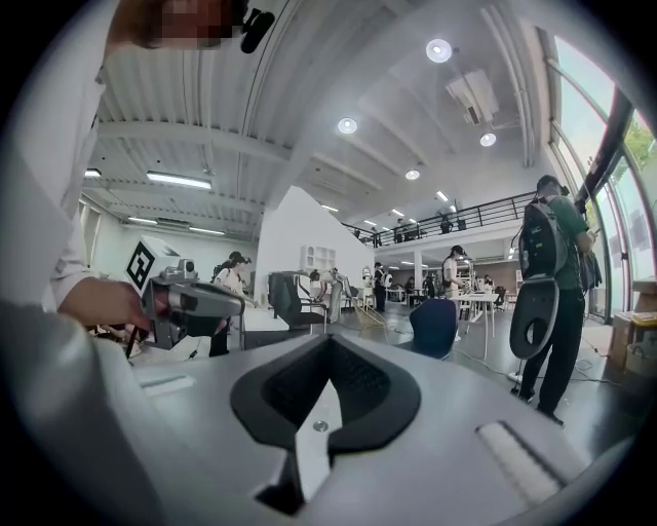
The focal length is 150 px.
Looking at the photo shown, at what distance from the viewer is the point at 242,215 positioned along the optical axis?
400.8cm

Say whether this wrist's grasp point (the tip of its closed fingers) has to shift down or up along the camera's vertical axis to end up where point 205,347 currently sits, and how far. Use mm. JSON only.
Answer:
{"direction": "down", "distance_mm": 1343}

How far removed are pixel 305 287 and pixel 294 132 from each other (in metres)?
2.456

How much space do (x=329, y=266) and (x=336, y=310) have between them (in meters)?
1.465

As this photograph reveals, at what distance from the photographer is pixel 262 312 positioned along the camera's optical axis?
1786 mm

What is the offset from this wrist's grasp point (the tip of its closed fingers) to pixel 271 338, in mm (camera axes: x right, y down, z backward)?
(-561, 678, -1154)

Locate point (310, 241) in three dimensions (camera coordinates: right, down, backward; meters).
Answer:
(-0.650, -0.458, -4.266)

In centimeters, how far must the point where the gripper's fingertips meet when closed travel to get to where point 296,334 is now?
263.0

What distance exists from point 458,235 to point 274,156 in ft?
19.617

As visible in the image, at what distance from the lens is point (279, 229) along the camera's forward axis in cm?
354.5

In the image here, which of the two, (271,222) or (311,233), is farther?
(311,233)

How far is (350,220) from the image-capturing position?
8228mm

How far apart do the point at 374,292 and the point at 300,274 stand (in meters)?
3.248

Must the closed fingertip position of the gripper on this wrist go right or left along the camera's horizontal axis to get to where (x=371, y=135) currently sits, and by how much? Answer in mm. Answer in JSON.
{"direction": "right", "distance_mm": 1247}

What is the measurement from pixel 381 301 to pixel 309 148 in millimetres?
4783

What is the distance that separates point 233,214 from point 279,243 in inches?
74.75

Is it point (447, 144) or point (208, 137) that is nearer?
point (208, 137)

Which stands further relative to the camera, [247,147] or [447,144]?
[447,144]

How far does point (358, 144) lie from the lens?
4.751m

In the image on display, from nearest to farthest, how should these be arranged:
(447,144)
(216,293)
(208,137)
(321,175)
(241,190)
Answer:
(216,293) < (208,137) < (241,190) < (447,144) < (321,175)

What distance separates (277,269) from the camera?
3291mm

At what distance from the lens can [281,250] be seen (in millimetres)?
3578

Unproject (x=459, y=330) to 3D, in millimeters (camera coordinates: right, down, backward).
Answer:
(2573, 1478, -2487)

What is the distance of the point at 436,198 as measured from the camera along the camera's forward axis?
6.065 metres

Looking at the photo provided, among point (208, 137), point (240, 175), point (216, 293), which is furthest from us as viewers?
point (240, 175)

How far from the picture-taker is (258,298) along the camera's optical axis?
2.778 metres

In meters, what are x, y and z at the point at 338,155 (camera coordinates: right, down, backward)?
(0.170, -3.987, -5.365)
